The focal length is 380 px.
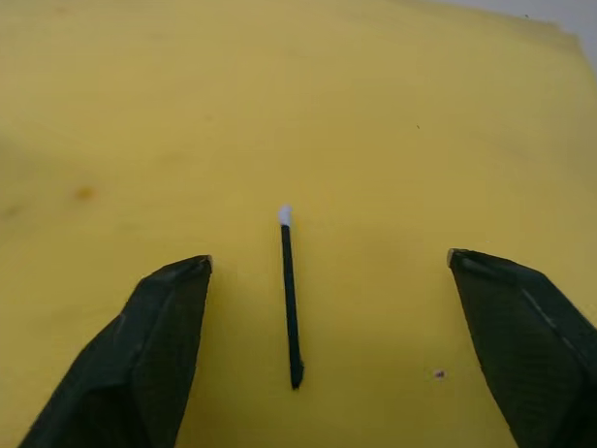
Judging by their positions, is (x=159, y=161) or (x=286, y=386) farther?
(x=159, y=161)

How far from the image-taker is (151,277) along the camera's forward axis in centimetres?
8.0

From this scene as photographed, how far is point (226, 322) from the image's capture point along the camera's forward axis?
0.320 ft

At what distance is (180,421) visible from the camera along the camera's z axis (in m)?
0.074

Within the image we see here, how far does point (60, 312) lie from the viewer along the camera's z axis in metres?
0.093

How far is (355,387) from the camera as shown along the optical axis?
0.291 feet

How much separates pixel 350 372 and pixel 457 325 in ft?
0.101

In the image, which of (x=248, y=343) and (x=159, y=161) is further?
(x=159, y=161)

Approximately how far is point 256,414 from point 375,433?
2.6 cm

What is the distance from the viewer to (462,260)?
97 mm

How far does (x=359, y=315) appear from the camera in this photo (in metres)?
0.101

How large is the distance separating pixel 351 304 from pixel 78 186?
0.321 ft

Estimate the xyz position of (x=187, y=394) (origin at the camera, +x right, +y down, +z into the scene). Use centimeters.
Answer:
(-2.4, 3.7, 8.0)

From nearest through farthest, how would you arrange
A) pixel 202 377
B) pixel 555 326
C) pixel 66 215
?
pixel 555 326 → pixel 202 377 → pixel 66 215

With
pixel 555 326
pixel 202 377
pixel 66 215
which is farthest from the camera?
pixel 66 215

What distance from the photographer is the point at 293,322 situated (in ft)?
0.325

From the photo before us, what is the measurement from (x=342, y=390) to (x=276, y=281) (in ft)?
0.111

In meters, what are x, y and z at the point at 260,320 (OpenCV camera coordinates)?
(-0.010, 0.025, 0.099)

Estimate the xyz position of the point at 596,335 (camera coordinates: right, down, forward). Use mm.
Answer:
(50, 19, 62)

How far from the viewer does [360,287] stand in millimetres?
107

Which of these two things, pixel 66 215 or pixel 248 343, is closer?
pixel 248 343

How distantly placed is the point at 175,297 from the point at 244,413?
0.100ft
